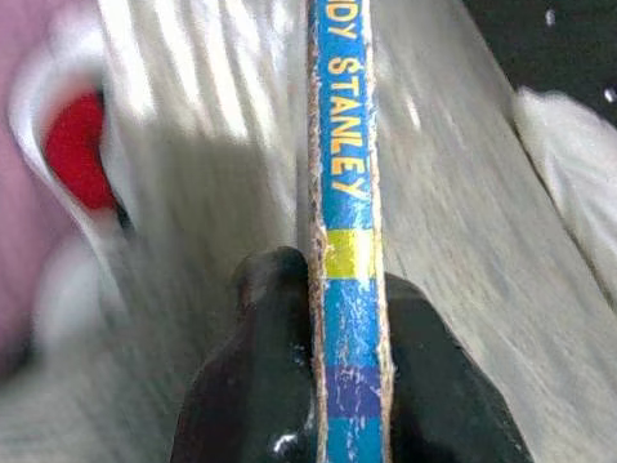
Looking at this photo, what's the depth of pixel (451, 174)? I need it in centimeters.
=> 49.8 centimeters
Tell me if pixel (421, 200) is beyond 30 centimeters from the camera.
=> Yes
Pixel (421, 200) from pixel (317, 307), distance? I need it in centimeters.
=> 35.7 centimeters
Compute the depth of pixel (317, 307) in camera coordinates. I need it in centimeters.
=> 6.5 centimeters
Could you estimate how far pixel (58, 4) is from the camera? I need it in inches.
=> 7.2 inches
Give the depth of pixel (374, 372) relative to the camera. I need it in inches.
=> 2.4 inches
